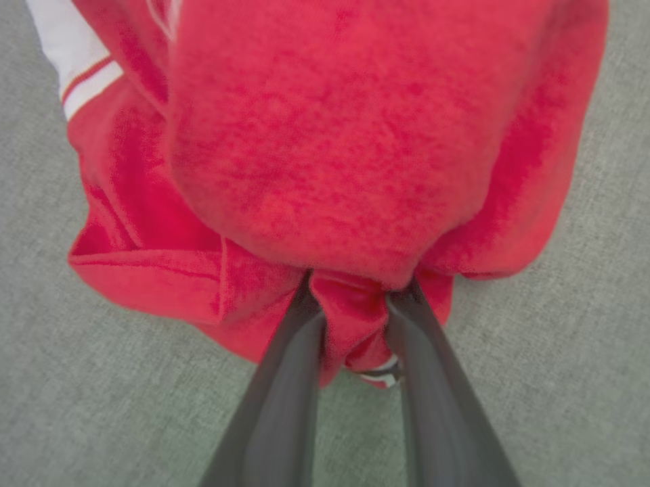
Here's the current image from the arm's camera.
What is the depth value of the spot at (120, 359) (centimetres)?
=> 11.5 cm
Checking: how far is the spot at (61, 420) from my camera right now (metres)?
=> 0.114 m
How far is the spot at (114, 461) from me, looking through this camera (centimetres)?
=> 11.0 cm
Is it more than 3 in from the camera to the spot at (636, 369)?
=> Yes
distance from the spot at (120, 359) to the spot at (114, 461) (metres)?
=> 0.032 m
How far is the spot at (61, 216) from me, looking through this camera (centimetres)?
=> 12.6 cm
